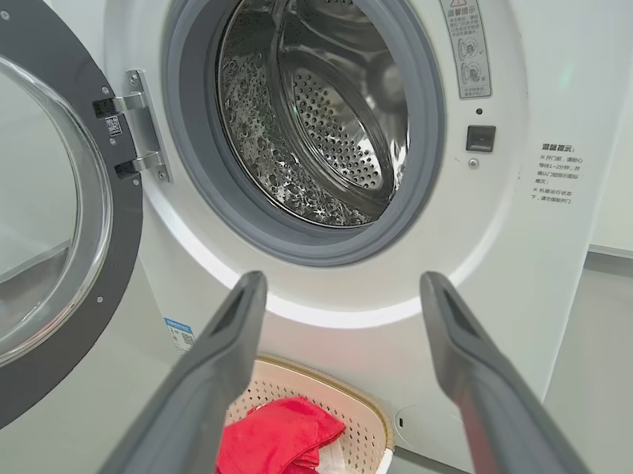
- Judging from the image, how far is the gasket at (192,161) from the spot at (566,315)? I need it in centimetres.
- 42.7 cm
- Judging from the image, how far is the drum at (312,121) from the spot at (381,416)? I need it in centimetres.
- 52.5 cm
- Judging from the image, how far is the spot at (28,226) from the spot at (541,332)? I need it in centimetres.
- 51.2 cm
